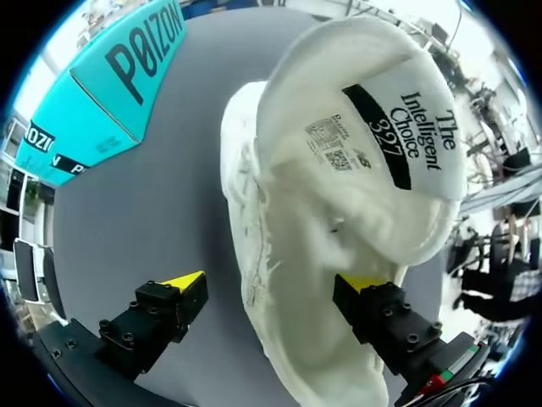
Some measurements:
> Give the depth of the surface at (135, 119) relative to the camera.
Somewhere near 16.2 cm.
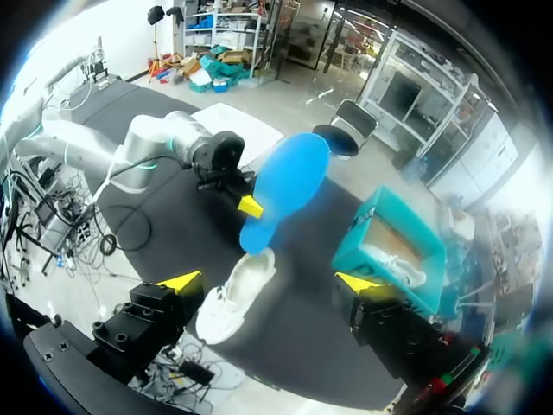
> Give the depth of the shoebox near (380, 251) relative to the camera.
Somewhere near 49.1 cm.
